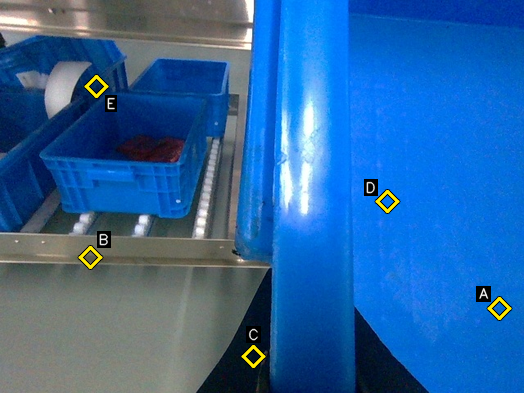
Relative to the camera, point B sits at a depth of thirty-two inches.
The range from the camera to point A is nine inches.
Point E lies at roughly forty-five inches from the camera.
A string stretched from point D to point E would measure forty-seven inches.
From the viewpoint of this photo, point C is three inches away.
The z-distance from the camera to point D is nine inches.
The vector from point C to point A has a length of nine inches.
